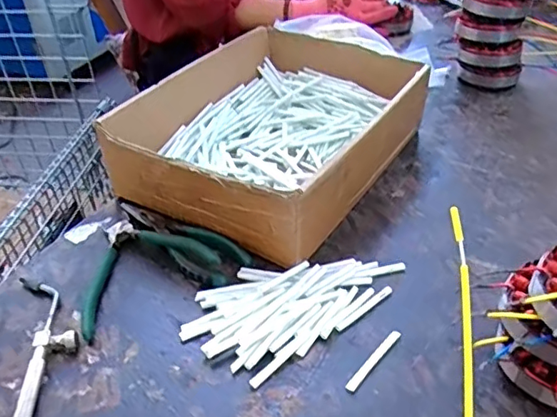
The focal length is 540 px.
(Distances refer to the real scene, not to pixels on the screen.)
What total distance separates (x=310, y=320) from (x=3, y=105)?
3.865ft

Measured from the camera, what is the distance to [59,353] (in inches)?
16.98

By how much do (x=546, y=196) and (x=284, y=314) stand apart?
330 millimetres

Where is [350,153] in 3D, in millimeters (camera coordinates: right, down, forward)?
(66, -51, 500)

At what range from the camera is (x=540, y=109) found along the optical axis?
0.729m

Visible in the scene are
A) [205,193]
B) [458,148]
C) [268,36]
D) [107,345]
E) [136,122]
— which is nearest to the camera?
[107,345]

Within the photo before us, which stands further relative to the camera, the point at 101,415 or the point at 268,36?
the point at 268,36

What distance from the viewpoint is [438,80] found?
78.3 cm

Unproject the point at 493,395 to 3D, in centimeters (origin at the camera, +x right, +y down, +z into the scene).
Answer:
(15.6, 13.6, 39.6)

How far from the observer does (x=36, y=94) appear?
1.256m

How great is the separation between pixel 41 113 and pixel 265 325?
3.774 ft

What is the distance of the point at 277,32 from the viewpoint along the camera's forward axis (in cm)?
72.6

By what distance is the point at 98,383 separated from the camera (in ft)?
1.348

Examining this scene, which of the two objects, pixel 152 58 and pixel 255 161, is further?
pixel 152 58

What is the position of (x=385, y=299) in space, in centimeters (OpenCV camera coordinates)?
(9.2, 7.8, 46.8)

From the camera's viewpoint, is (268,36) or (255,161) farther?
(268,36)

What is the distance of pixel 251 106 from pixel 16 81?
783mm

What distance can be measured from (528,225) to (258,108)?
0.345 meters

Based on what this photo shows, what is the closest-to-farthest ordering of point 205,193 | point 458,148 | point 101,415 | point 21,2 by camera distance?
point 101,415
point 205,193
point 458,148
point 21,2

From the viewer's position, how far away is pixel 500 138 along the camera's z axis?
675 mm

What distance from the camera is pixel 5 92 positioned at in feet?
4.158

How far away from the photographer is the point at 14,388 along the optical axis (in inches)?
16.00

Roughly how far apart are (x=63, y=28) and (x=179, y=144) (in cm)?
71.7
